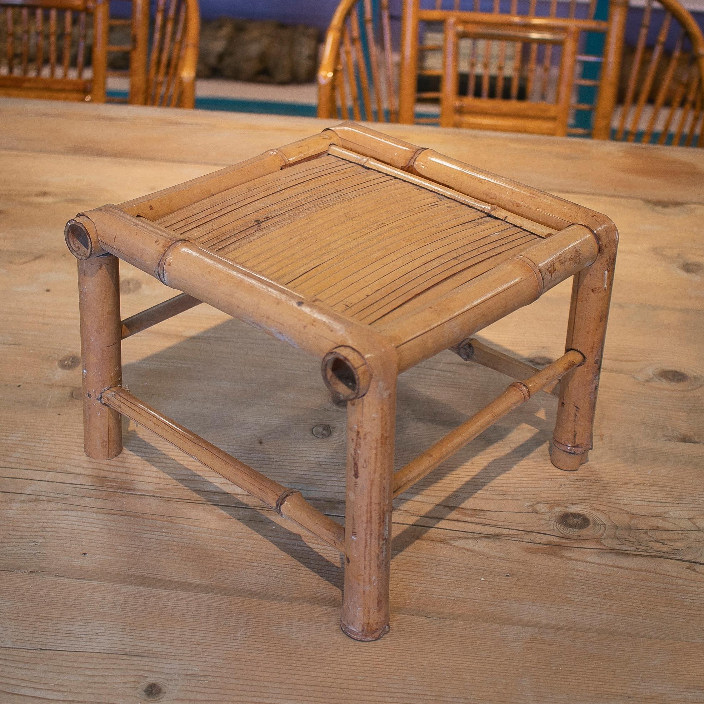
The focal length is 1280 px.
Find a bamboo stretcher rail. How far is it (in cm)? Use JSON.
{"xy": [229, 467], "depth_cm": 88.6}
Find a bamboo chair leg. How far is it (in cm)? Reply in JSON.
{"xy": [369, 511], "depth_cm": 80.9}
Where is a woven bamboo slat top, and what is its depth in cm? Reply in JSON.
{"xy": [352, 236], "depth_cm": 89.5}
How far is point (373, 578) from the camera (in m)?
0.830
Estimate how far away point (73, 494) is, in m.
0.970
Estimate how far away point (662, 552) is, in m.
0.935
